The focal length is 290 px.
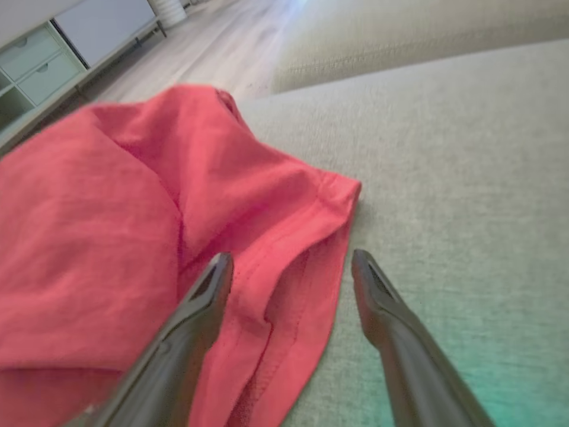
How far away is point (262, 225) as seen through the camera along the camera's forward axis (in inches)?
5.04

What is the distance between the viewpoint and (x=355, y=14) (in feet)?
1.36

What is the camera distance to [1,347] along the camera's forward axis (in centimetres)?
7.2

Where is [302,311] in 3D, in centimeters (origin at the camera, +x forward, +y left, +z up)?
(10.9, -0.7, -3.7)

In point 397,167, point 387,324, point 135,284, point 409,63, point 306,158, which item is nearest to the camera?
point 387,324

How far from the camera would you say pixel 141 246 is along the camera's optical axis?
0.347 feet

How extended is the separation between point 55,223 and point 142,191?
0.03 m

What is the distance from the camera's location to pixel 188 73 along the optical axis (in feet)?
5.66

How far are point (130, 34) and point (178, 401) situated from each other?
9.256 feet

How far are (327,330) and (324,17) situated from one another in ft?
1.56

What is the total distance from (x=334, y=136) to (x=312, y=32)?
32.8 centimetres

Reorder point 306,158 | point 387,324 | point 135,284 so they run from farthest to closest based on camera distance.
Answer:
point 306,158 > point 135,284 > point 387,324

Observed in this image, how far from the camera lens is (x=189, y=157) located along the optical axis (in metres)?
0.13

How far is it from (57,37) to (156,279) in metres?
2.38

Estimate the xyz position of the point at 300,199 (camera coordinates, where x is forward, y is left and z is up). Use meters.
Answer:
(0.130, -0.007, 0.006)

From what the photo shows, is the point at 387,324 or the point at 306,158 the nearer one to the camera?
the point at 387,324

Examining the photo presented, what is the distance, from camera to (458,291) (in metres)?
0.10

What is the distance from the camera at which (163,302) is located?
0.336 feet

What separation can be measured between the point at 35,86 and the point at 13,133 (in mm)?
305

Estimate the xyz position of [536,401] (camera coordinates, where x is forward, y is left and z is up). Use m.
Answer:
(0.073, -0.070, -0.052)

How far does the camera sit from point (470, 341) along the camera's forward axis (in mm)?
88

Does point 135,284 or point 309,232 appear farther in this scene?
point 309,232

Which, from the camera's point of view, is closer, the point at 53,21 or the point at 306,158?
the point at 306,158
